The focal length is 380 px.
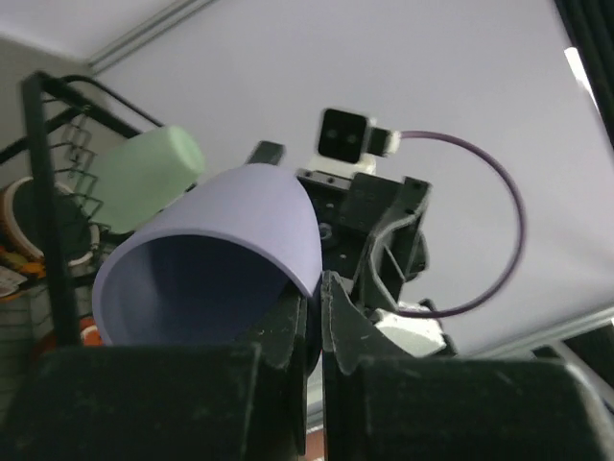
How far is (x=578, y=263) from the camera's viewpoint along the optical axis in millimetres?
838

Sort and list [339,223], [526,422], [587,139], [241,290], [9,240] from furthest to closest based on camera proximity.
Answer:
[587,139] → [9,240] → [339,223] → [241,290] → [526,422]

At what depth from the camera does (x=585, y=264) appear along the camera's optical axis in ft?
2.746

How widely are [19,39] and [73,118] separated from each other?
0.483m

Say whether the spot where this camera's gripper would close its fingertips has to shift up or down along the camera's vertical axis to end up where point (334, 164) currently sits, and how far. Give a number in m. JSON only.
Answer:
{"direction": "up", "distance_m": 0.076}

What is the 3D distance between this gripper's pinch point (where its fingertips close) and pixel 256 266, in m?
0.041

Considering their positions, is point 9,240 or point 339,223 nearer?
point 339,223

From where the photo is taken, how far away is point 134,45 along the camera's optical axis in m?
0.838

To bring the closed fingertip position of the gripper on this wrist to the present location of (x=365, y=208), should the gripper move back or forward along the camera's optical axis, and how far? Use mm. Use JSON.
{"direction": "forward", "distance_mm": 133}

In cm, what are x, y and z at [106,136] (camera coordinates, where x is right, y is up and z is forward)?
(-42.7, 19.5, 77.0)

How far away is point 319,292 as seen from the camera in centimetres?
11.9

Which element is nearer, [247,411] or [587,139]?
[247,411]

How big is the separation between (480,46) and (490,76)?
0.065m

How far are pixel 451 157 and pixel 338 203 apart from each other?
61.2cm

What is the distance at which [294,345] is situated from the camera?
0.078 meters

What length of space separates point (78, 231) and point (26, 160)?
0.248 m

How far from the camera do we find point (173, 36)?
0.842 meters

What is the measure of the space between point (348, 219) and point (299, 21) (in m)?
0.691

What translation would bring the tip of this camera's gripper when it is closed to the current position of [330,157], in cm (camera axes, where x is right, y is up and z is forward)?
(1.5, 8.3, 17.3)

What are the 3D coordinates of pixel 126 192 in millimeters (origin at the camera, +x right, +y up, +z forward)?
(-170, 35, 340)

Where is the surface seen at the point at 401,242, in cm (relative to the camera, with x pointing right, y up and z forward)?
(6.3, -0.8, 26.2)

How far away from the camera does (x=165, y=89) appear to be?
2.844 feet

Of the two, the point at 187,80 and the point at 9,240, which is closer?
the point at 9,240

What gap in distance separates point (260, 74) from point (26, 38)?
0.435 metres

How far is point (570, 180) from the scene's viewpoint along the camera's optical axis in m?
0.805

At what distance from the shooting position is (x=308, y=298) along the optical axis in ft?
0.365

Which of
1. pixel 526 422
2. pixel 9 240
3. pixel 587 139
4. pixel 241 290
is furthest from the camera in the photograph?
pixel 587 139
